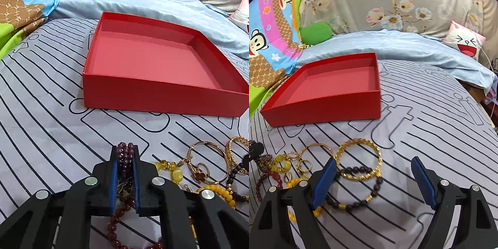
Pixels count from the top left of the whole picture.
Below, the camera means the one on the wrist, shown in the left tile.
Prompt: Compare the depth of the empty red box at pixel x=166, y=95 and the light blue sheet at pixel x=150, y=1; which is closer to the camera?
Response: The empty red box

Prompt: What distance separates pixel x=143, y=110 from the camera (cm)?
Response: 18.8 cm

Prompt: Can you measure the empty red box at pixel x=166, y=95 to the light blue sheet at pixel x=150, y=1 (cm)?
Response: 57.4 cm

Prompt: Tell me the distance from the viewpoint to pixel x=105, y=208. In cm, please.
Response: 6.5 cm

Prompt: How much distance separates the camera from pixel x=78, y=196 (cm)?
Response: 6.6 cm

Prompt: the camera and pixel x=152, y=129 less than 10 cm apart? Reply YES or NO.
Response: NO

